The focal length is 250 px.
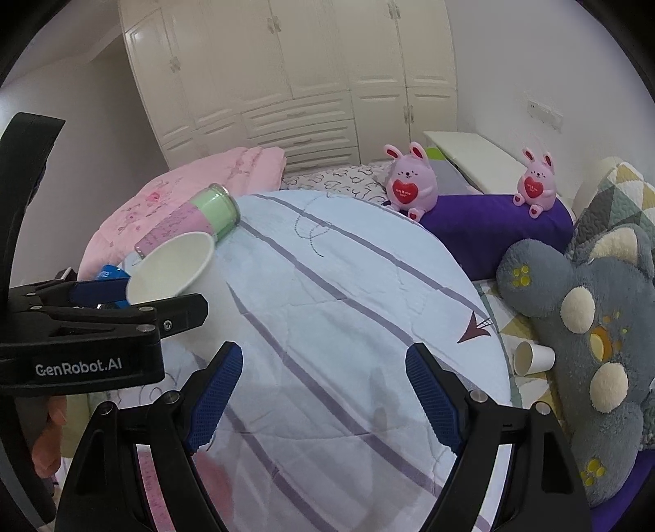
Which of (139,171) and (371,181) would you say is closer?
(371,181)

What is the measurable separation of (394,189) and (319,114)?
56.00 inches

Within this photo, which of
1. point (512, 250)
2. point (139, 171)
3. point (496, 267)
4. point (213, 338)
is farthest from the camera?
point (139, 171)

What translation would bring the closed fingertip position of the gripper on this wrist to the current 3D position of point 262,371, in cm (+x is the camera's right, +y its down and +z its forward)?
(-4.6, 3.1, 4.7)

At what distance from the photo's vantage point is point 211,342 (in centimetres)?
16.4

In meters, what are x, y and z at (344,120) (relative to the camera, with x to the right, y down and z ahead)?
(0.155, -1.132, 1.533)

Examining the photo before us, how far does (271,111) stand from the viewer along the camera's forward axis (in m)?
1.481

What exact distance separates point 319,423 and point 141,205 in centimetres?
128.3

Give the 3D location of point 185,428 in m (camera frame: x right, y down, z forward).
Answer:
(-0.042, 0.046, 0.060)

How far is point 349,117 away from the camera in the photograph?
1510mm

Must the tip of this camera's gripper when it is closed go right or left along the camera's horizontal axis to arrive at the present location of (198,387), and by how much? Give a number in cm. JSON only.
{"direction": "left", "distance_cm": 4.6}

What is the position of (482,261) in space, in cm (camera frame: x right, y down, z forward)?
(38.2, -4.6, 52.0)

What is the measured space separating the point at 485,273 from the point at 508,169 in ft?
2.259

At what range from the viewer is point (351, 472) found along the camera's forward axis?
116 mm

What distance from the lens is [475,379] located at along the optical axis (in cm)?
13.9

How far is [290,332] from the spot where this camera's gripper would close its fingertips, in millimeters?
72

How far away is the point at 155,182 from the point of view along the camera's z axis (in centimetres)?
117.0

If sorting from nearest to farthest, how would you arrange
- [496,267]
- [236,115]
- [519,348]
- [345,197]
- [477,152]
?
[345,197] < [519,348] < [496,267] < [477,152] < [236,115]

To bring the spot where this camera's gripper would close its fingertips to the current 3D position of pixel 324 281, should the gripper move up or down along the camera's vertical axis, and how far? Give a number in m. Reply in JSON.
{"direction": "up", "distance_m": 0.035}

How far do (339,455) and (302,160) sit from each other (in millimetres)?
1945

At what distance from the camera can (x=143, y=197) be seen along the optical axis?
1026 mm

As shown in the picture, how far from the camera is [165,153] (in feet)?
5.436

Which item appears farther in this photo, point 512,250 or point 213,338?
point 512,250

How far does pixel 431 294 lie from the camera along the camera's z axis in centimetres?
19.4

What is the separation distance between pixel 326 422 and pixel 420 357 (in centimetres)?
8.1

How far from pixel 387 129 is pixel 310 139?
570mm

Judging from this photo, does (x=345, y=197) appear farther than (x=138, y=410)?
Yes
